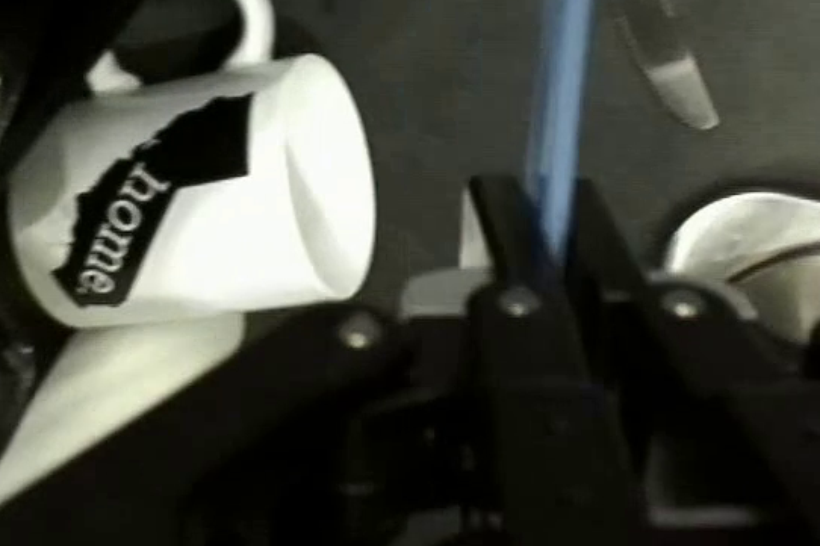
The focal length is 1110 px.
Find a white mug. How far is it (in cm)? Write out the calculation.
Location: (192, 195)
Edge pixels: (175, 81), (206, 315)
Apparent span = √((206 − 175)² + (315 − 81)²) = 236 px
Real span ≈ 8.3 cm
Distance from the camera = focal length × real span ÷ apparent span = 1110 × 8.3 ÷ 236 = 39.0 cm
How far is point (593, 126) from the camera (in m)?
0.41
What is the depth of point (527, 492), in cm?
8.8
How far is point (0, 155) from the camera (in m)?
0.28
